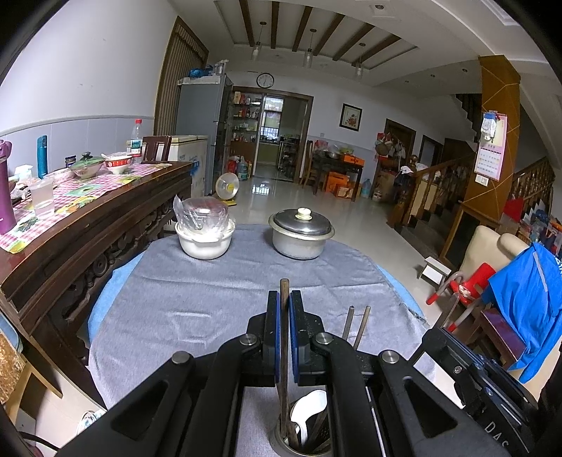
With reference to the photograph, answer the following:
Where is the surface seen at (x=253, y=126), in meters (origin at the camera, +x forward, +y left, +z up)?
(4.251, 0.606, 2.528)

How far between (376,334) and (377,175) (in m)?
5.035

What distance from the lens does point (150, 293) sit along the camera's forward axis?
0.430 m

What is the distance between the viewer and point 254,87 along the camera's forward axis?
3.688m

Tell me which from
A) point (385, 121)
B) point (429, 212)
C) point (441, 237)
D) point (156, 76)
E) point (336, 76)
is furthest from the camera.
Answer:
point (385, 121)

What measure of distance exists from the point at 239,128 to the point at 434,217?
13.702 ft

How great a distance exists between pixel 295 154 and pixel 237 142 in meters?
1.394

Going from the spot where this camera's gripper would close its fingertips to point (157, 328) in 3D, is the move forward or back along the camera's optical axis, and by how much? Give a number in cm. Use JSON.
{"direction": "forward", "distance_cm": 22.3}

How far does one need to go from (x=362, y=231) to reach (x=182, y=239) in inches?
100.08

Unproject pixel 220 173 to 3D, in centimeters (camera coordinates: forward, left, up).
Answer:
(327.2, 97.7, 109.3)

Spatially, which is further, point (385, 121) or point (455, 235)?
point (385, 121)

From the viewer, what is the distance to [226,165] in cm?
385.1

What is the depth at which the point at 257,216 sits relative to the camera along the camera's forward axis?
2.581 meters

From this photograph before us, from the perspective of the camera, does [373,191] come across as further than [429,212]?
Yes

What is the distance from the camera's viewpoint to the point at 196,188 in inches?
91.50

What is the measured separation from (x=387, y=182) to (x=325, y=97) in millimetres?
2392

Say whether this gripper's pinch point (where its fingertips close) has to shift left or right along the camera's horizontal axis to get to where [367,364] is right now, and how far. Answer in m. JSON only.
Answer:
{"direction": "right", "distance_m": 0.033}

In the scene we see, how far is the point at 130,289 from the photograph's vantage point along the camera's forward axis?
1.371 ft

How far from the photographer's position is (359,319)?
47.5 cm

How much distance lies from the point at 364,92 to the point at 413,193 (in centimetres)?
280.1

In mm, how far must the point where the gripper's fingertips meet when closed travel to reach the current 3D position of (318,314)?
383

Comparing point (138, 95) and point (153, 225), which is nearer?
point (153, 225)

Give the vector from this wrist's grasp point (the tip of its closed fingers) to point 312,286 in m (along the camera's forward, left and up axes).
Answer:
(0.438, -0.086, -0.087)

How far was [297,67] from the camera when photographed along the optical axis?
3.467 meters

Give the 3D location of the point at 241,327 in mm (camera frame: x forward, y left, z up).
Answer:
(411, 79, -177)

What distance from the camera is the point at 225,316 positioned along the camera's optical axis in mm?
429

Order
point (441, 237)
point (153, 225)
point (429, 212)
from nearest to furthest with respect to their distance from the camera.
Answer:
point (153, 225) → point (441, 237) → point (429, 212)
